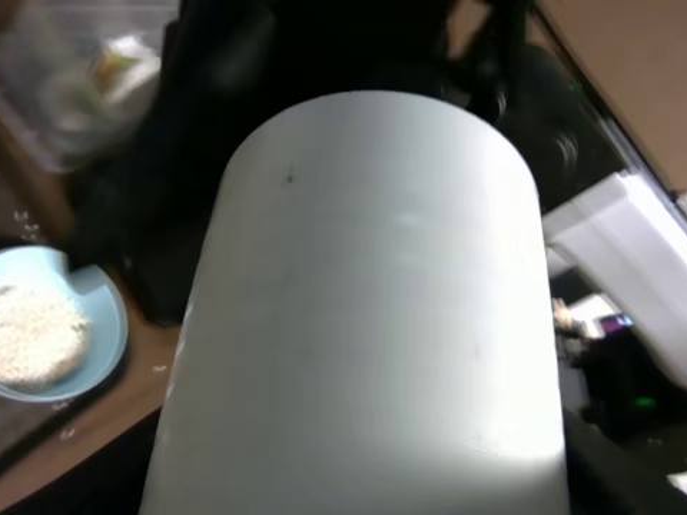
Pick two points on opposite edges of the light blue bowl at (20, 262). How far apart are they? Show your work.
True size ≈ 12.5 cm
Edges: (35, 246), (35, 401)
Size in pixels = 401 - 246 = 155 px
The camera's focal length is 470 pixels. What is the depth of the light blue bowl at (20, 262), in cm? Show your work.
Depth = focal length × true size / size in pixels = 470 × 12.5 / 155 = 37.9 cm
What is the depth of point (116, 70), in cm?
51.2
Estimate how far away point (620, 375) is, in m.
0.282
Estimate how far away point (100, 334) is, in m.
0.421
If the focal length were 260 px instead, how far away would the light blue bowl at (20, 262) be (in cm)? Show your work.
Depth = focal length × true size / size in pixels = 260 × 12.5 / 155 = 21.0 cm
